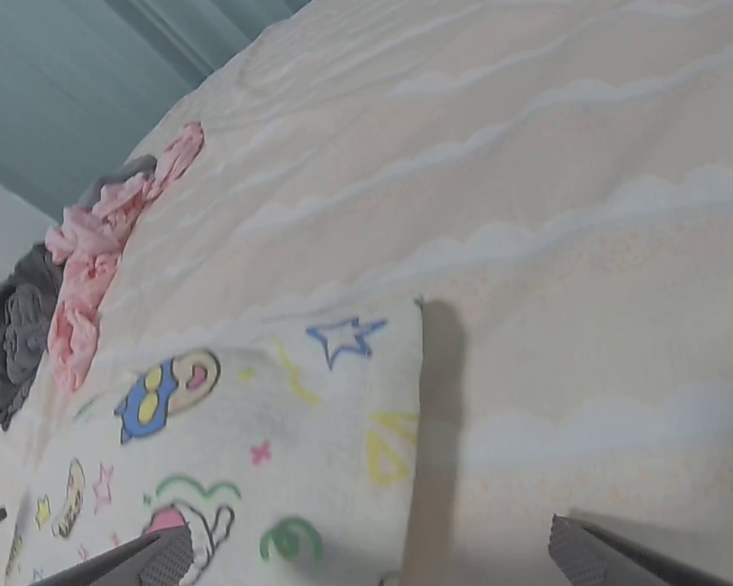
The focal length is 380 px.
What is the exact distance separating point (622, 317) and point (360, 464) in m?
0.092

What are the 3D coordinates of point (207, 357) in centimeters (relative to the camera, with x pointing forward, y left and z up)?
(14.3, 6.3, -2.5)

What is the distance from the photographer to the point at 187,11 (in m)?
1.148

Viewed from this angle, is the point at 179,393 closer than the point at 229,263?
Yes

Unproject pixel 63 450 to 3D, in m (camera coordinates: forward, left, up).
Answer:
(0.167, 0.172, -0.084)

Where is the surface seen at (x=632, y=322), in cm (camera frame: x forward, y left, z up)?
(10.3, -8.2, -0.7)

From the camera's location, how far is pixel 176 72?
1.339 metres

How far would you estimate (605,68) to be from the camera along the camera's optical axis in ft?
0.549

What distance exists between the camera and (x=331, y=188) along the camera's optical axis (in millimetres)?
235

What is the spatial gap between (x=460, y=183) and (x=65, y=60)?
1935 millimetres

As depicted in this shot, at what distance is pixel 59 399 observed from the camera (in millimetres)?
370

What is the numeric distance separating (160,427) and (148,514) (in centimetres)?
3.3

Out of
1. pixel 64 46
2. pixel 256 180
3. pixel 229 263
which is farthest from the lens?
pixel 64 46

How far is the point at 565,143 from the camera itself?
15.5 cm

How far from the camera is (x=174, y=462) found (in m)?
0.115

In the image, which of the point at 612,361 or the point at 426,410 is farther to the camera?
the point at 426,410

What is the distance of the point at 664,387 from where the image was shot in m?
0.089

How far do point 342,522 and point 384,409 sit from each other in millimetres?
35

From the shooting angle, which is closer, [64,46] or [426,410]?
[426,410]

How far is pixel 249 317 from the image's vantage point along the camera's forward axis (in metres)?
0.214

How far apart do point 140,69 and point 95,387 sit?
5.147 ft

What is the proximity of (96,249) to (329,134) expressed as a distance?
16.29 inches

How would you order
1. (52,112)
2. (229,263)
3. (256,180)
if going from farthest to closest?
(52,112) > (256,180) > (229,263)
